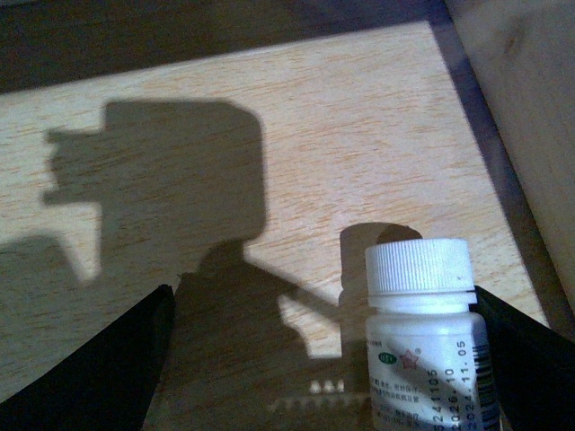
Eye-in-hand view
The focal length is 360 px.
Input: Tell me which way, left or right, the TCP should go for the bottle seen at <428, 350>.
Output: right
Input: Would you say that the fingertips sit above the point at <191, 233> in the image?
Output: no
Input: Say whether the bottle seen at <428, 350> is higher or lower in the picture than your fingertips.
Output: lower
